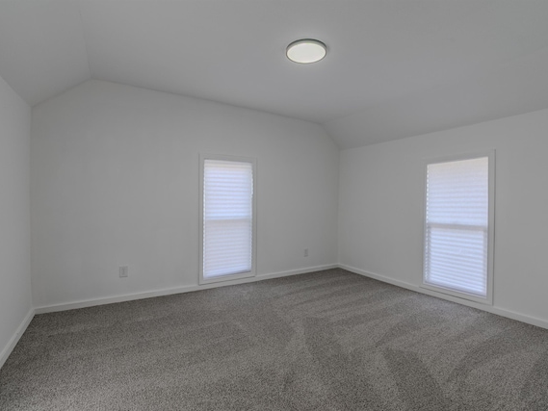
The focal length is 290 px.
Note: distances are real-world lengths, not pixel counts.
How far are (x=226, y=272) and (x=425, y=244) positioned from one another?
9.41 ft

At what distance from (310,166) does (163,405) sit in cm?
401

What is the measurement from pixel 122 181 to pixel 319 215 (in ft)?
10.3

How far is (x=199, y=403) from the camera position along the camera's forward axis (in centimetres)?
180

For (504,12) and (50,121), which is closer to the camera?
(504,12)

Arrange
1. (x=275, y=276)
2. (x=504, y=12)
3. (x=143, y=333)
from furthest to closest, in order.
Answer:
(x=275, y=276)
(x=143, y=333)
(x=504, y=12)

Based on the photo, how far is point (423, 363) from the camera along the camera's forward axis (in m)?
2.20

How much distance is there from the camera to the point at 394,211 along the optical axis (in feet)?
14.4

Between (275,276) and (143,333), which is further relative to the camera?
(275,276)

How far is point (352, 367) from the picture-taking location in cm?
216

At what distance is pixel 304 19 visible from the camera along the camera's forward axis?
2.11 metres

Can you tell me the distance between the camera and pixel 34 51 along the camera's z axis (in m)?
2.23

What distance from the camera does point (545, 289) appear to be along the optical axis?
9.34 feet

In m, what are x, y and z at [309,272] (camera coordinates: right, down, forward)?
(0.63, 1.18, 4.98)

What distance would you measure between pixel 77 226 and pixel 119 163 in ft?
2.84

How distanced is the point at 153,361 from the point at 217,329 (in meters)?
0.67

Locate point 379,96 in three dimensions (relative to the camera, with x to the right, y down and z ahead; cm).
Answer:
(135, -138, 360)

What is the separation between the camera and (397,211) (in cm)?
434

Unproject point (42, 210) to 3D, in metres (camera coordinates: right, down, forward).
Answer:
(-2.50, 0.05, 3.16)

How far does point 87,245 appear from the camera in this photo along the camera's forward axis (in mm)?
3366

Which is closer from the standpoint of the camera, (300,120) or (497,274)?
(497,274)

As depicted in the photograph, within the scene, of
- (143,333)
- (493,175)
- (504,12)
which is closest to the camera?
(504,12)

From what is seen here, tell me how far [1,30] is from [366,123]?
159 inches
